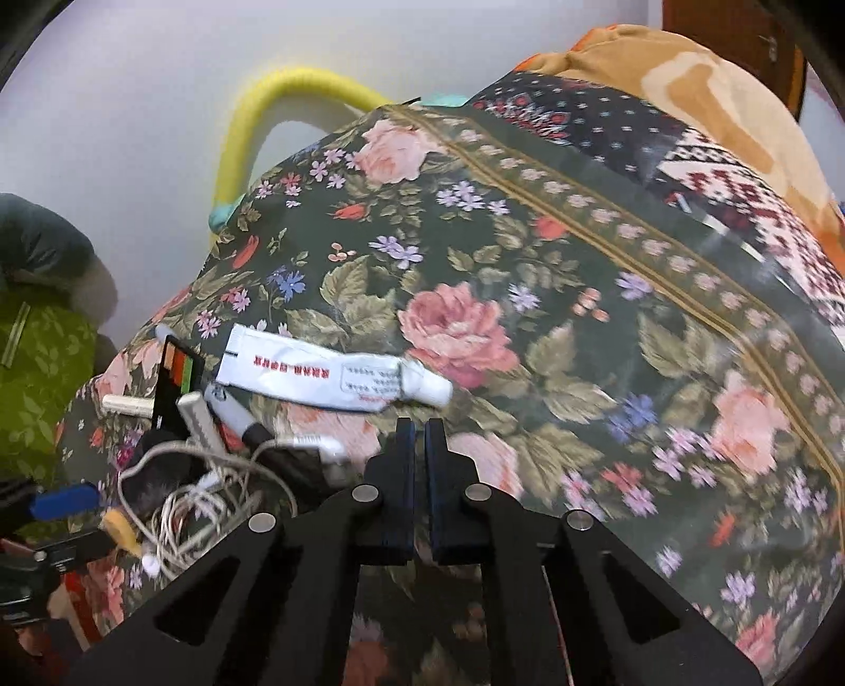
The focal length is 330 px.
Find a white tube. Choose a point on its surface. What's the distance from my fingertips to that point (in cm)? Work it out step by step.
Where the fingertips would meet: pixel (414, 438), depth ≈ 12.9 cm
White tube: pixel (338, 378), depth ≈ 13.7 cm
Ahead = object depth - fingertip depth = 13.7 - 12.9 = 0.8 cm
Right of the fingertips ≈ -3.3 cm
Down from the fingertips ≈ -2.4 cm
Straight-line distance = sqrt(ahead^2 + right^2 + down^2) = sqrt(0.8^2 + (-3.3)^2 + (-2.4)^2) = 4.2 cm
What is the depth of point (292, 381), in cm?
13.5
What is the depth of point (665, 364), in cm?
11.7
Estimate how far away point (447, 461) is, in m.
0.088
